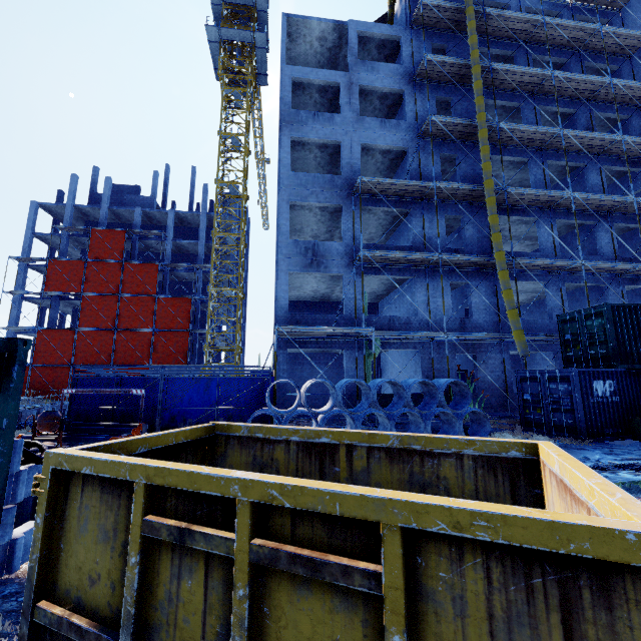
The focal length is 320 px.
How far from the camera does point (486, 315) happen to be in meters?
17.6

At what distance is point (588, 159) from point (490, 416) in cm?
1791

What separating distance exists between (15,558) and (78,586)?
2700 mm

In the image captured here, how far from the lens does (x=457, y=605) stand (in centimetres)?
134

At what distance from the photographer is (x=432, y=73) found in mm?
19312

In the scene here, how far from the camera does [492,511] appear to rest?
1.29 meters

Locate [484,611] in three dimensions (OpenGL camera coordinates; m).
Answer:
(0.67, -1.18, -1.30)

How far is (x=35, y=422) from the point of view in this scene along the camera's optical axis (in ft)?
30.1

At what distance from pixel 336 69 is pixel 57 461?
2842cm

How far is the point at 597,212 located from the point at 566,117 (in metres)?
8.16

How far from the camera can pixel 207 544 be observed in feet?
5.87

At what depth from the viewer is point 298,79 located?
62.4 ft

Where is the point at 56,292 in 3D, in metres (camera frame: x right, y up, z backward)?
(-29.41, 3.07, -35.72)

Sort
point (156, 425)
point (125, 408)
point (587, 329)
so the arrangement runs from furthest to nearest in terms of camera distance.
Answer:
point (587, 329)
point (125, 408)
point (156, 425)

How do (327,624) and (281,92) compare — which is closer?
(327,624)

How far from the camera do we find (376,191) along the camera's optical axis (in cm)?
1755

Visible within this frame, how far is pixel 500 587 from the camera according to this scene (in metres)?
1.30

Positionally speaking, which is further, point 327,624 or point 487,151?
point 487,151

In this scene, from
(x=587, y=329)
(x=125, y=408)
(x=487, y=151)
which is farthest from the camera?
(x=487, y=151)

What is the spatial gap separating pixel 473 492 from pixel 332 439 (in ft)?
4.49

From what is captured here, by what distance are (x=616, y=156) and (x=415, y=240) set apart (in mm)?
15262

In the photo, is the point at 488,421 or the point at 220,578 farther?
the point at 488,421

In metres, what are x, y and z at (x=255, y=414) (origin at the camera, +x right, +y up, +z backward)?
(-2.16, -3.13, -10.72)
